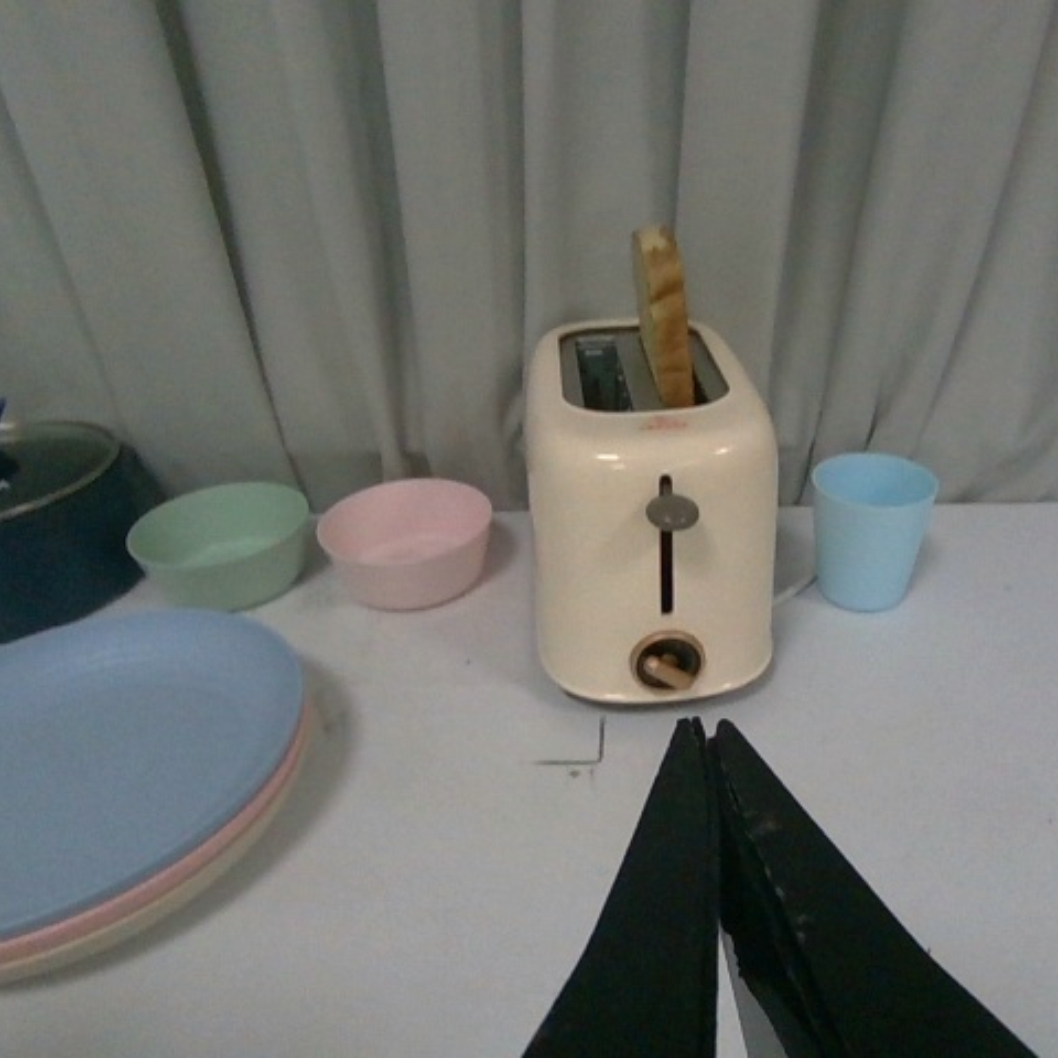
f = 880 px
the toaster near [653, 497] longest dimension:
0.182 m.
